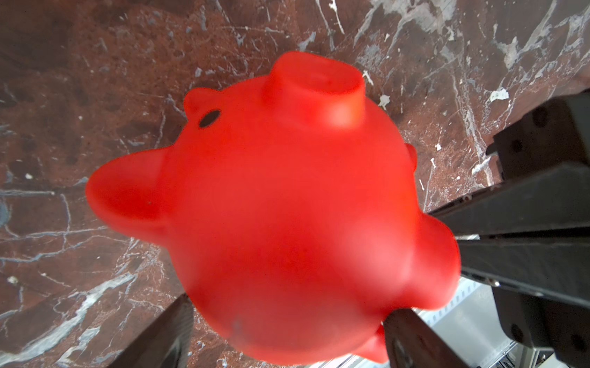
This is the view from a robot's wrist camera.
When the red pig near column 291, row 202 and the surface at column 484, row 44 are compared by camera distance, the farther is the surface at column 484, row 44.
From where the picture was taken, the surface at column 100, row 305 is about 15.1 centimeters away.
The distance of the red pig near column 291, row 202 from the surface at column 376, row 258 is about 2.8 centimeters.
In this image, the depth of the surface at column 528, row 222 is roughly 8.8 centimeters.
